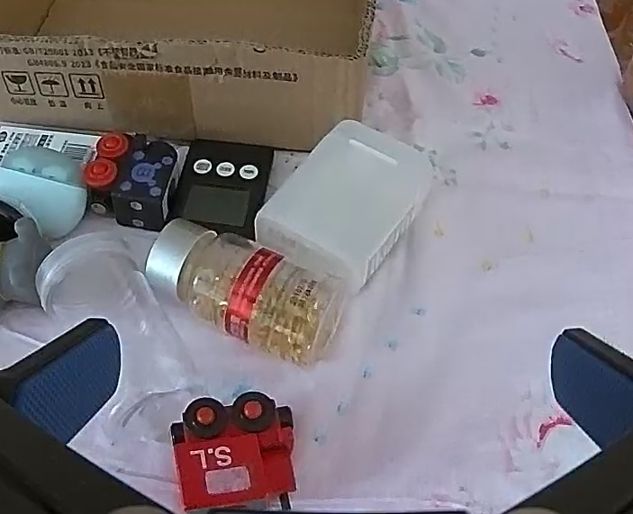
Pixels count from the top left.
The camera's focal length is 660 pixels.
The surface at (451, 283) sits 0.350m from the camera.
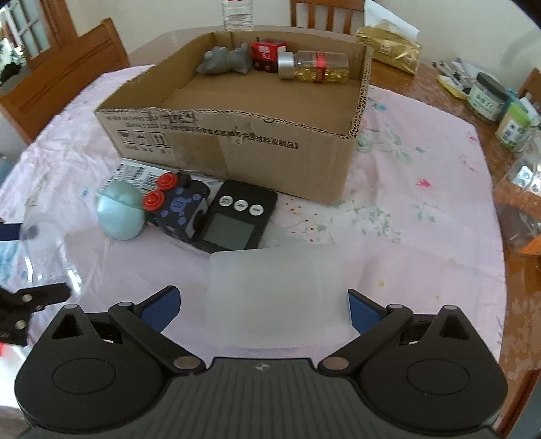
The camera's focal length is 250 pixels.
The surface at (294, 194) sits 0.205m from the camera.
